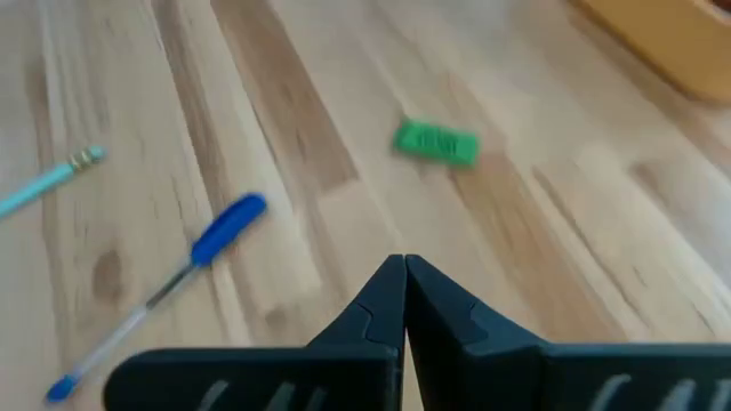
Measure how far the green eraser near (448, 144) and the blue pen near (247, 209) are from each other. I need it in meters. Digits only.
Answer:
0.122
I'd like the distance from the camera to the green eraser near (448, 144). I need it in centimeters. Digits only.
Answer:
21.9
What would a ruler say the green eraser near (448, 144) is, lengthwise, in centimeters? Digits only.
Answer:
4.9
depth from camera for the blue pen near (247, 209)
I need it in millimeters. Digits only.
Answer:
206
